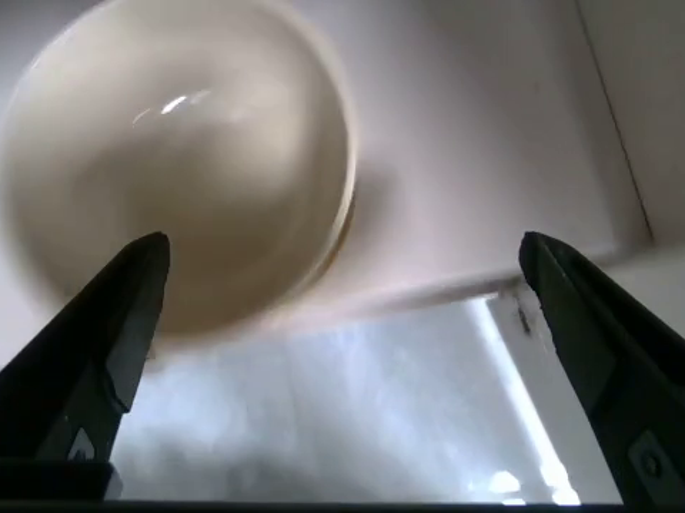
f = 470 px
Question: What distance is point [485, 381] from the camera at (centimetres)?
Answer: Approx. 62.1 cm.

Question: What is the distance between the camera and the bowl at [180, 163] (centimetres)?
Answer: Approx. 22.6 cm.

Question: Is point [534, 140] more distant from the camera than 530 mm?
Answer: Nope.

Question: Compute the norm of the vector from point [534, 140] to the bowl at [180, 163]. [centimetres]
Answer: Approx. 16.9 cm.

